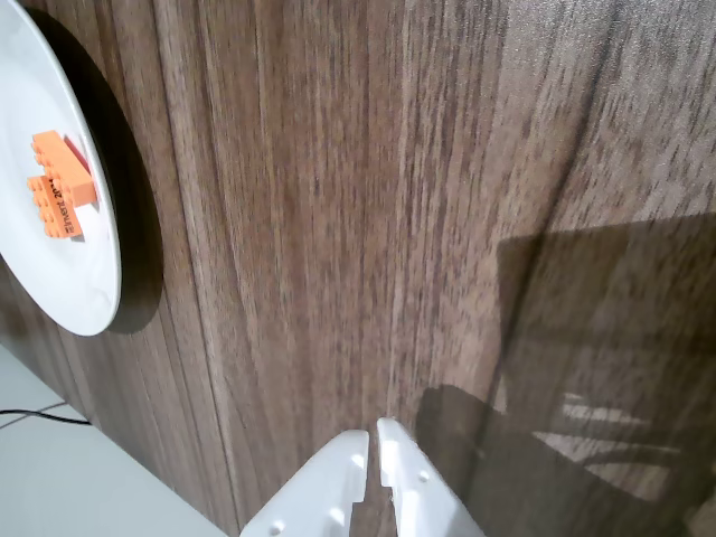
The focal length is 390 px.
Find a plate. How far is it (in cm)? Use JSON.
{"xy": [71, 276], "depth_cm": 25.2}
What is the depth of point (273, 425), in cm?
20.3
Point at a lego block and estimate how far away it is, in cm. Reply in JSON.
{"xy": [65, 170], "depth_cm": 19.1}
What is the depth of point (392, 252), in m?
0.126
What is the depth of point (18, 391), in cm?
45.6
